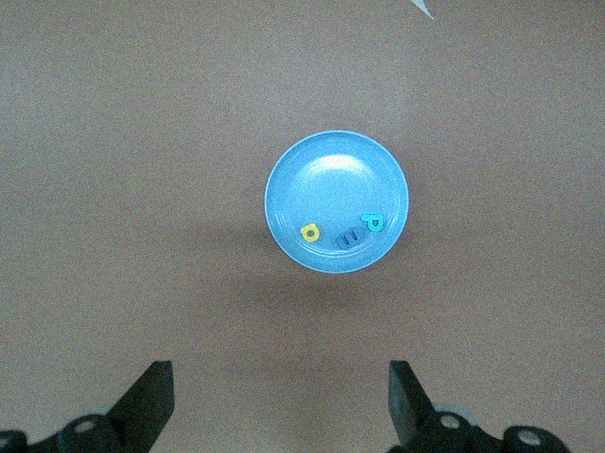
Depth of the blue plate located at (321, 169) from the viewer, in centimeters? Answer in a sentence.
It's about 51.4 centimetres away.
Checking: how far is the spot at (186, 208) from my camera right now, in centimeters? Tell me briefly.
Looks like 53.2 centimetres.
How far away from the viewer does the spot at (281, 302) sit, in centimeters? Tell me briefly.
Close to 55.7 centimetres.
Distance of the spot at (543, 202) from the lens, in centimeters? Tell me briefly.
Estimated at 52.0 centimetres.
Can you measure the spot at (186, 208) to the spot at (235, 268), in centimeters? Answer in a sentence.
The distance is about 11.4 centimetres.
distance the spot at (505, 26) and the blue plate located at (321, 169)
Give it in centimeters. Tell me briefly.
Just about 30.6 centimetres.
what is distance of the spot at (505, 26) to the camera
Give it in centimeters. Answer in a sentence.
The camera is 47.7 centimetres from the spot at (505, 26).
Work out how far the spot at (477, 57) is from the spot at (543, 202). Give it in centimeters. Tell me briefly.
About 22.3 centimetres apart.
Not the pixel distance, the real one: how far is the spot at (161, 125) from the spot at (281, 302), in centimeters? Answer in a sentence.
It comes to 30.8 centimetres.
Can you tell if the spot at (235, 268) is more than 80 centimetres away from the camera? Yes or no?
No
